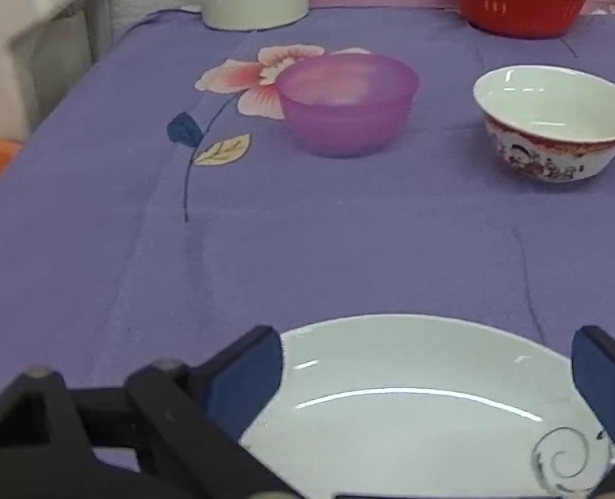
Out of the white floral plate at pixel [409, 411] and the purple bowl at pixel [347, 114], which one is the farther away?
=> Farther: the purple bowl
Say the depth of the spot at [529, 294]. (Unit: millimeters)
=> 288 millimeters or so.
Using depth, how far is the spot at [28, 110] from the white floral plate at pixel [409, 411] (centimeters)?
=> I'd say 59.7 centimeters.
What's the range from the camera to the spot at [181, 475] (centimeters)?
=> I'd estimate 7.9 centimeters.
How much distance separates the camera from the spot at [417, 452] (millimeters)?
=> Maybe 211 millimeters.
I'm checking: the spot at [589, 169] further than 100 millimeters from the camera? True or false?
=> True
